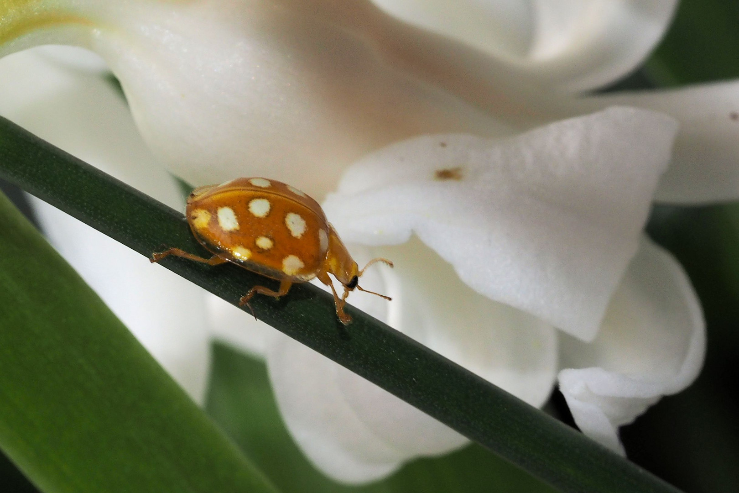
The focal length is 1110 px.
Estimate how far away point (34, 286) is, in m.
0.029
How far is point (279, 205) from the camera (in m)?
0.032
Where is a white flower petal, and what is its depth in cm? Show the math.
Pixel: (519, 208)
Opposite edges: (326, 208), (649, 205)
Apparent size = √((649 - 326)² + (208 - 205)²) = 323 px
Real size ≈ 1.0 cm
Distance from the camera = focal length · real size / apparent size = 1110 · 1.0 / 323 = 3.4 cm
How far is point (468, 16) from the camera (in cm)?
4.1
